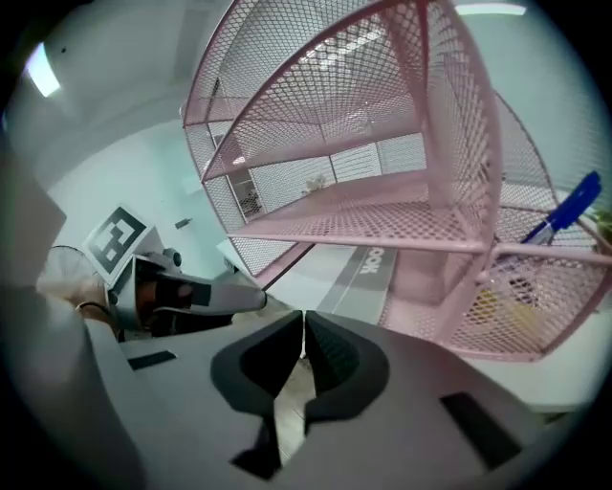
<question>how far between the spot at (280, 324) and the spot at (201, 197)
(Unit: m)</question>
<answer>approx. 2.175 m</answer>
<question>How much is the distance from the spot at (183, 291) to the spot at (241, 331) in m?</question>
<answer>approx. 0.081 m</answer>
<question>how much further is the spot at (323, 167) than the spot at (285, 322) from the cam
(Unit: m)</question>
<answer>approx. 0.640 m</answer>
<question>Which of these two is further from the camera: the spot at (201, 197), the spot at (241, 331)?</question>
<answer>the spot at (201, 197)</answer>
